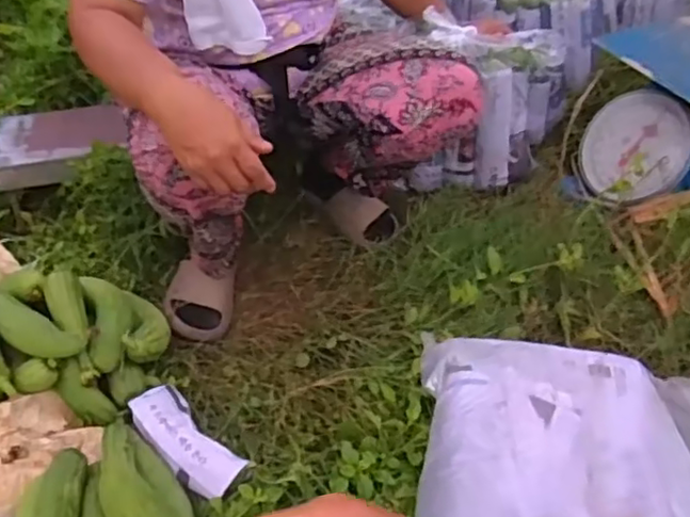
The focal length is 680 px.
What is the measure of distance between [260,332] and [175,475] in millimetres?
270

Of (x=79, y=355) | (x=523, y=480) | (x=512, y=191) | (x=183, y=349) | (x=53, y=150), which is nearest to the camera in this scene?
(x=523, y=480)

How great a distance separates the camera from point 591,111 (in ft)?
4.484

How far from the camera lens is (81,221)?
1117 mm

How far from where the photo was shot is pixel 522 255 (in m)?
1.051

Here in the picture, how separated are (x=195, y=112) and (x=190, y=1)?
0.264 meters

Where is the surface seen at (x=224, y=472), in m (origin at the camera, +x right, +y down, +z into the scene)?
(-0.146, 0.259, 0.819)

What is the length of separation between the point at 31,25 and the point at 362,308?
79.0 centimetres

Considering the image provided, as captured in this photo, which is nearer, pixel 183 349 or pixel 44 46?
pixel 183 349

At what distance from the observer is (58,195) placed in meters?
1.167

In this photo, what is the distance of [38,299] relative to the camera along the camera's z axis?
3.091 feet

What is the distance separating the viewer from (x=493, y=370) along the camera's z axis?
907 millimetres

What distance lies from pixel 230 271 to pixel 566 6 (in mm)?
879

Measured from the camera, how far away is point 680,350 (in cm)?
96.5

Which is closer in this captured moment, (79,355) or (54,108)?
(79,355)

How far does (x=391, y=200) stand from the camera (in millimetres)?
1255

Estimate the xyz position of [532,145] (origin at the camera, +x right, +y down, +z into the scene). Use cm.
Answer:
(38.2, -23.0, 138.1)

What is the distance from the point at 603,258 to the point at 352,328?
1.424 feet

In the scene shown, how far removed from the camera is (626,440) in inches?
35.21

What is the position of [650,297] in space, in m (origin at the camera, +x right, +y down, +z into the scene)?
(0.466, 0.060, 1.039)

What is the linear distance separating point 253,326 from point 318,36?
451 mm

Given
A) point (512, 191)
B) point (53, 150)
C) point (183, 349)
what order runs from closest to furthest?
1. point (183, 349)
2. point (53, 150)
3. point (512, 191)

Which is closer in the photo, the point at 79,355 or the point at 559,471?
the point at 559,471
